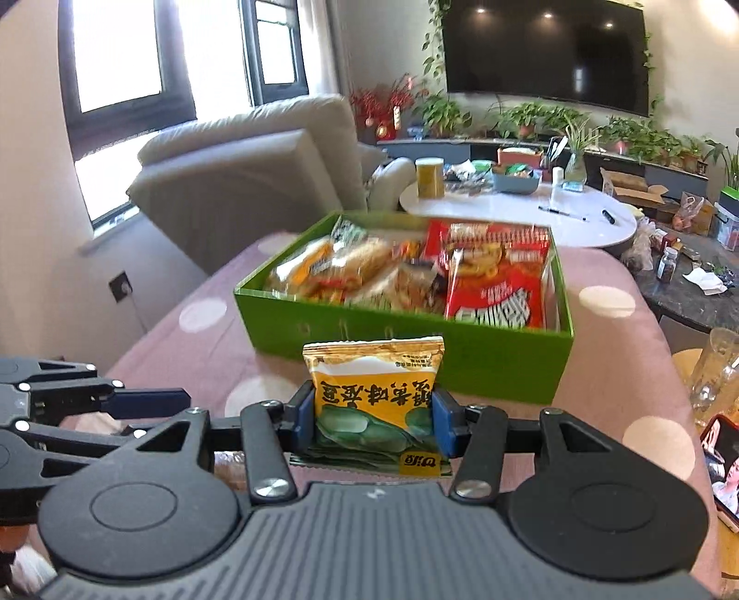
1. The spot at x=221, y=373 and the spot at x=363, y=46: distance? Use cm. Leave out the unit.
264.0
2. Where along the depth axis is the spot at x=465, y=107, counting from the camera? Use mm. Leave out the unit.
2127
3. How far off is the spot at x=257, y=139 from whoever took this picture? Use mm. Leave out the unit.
576
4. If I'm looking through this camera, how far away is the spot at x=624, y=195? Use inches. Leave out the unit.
62.9
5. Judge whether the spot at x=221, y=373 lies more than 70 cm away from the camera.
no
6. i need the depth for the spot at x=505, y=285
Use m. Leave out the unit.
0.231
